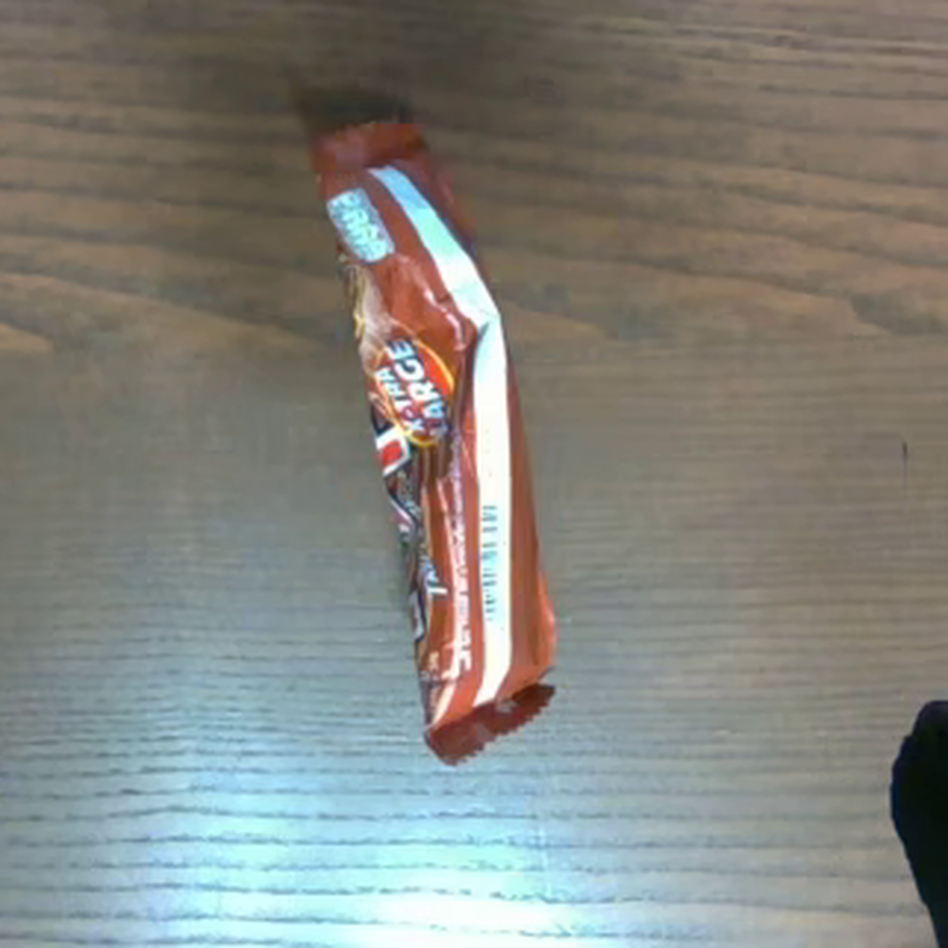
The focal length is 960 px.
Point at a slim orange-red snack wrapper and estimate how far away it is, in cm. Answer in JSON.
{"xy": [434, 348], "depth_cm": 25.9}
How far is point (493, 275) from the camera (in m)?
0.286
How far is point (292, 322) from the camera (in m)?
0.280
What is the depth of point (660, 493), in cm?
28.9
